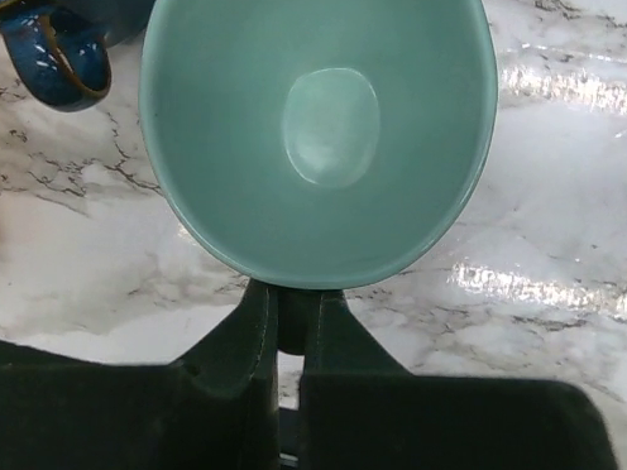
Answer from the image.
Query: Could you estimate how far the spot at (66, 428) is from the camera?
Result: Maybe 32 mm.
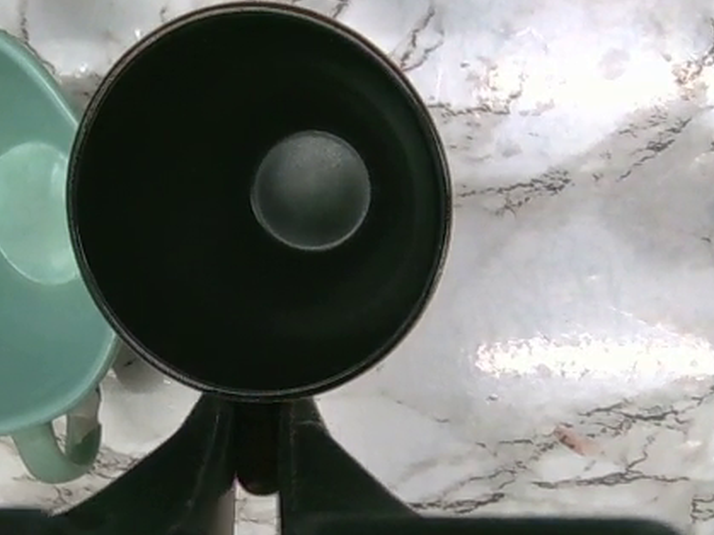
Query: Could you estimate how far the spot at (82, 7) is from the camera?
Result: Maybe 189 mm.
